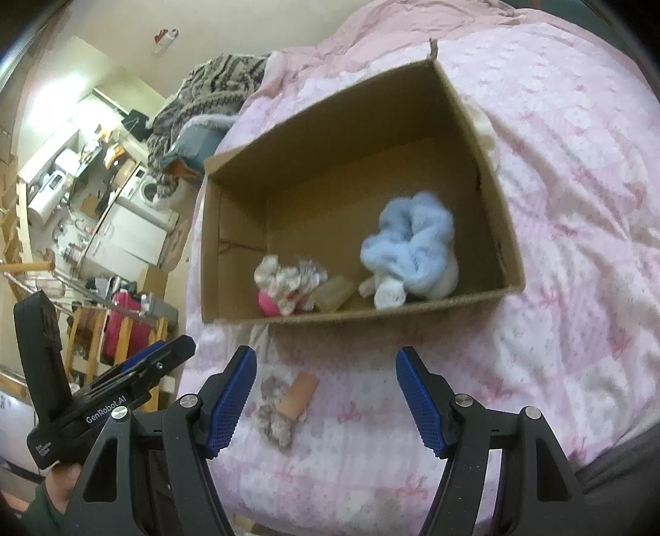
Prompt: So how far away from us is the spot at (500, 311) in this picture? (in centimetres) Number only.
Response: 17.0

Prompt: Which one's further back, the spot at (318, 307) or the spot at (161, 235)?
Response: spot at (161, 235)

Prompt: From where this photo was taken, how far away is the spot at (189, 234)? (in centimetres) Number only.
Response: 205.7

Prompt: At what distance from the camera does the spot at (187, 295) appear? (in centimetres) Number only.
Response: 44.5

